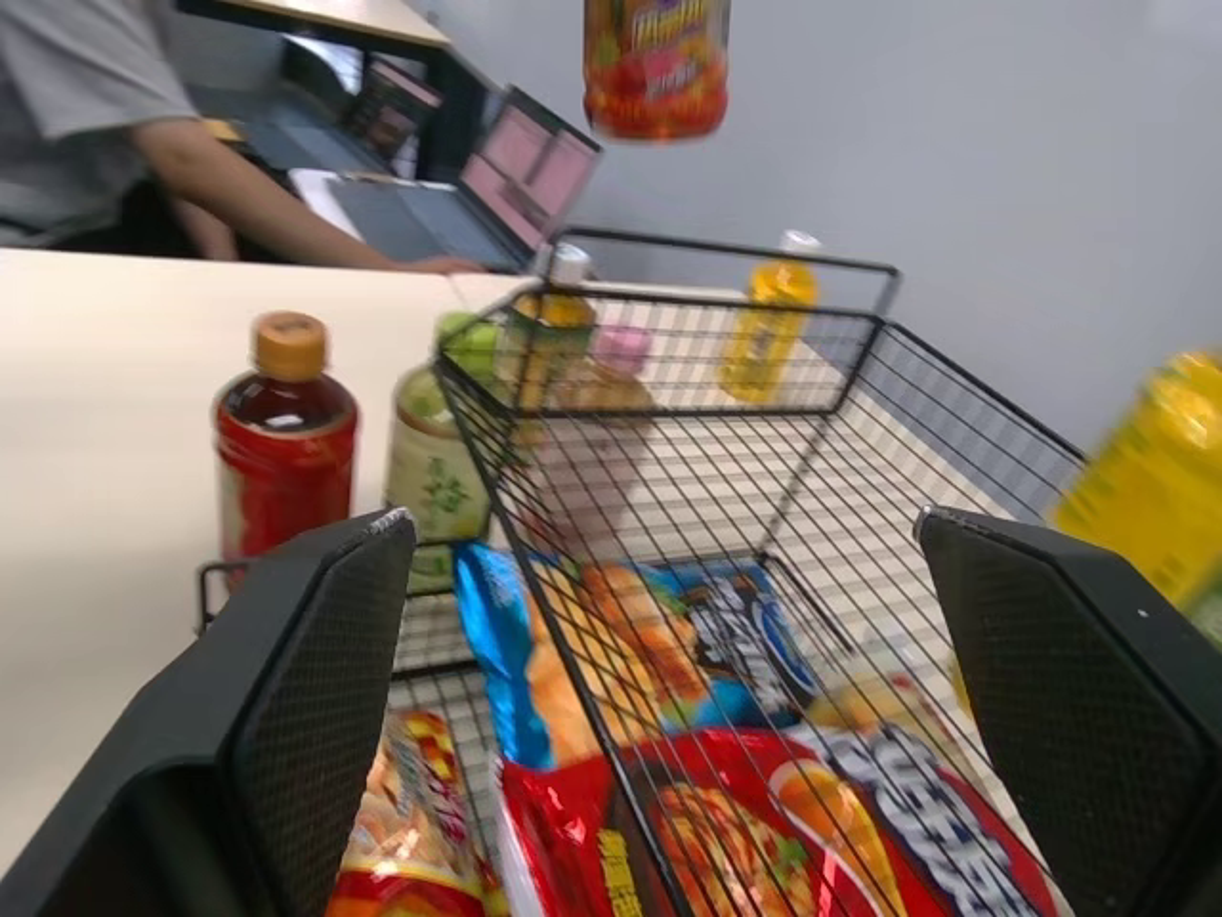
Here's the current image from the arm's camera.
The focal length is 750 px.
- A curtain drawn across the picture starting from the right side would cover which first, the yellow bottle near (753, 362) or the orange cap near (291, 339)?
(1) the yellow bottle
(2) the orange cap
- (1) the yellow bottle
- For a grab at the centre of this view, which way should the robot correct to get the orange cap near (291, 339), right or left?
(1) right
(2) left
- (2) left
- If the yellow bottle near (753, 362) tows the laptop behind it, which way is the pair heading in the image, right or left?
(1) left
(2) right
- (2) right
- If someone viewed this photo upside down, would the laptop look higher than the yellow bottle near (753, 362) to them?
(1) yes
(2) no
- (2) no
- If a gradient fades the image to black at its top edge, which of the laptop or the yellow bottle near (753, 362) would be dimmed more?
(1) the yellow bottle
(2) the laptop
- (2) the laptop
